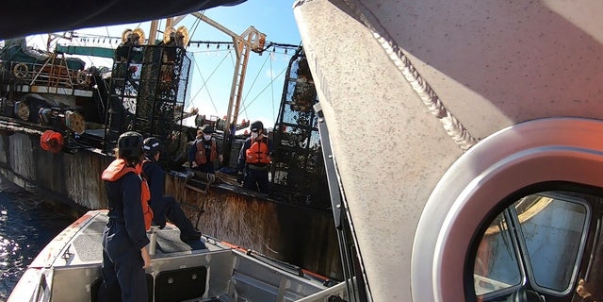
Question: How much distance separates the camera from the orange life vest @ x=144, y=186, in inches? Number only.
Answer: 196

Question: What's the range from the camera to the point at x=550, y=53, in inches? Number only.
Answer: 96

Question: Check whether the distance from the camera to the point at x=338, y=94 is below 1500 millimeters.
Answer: no

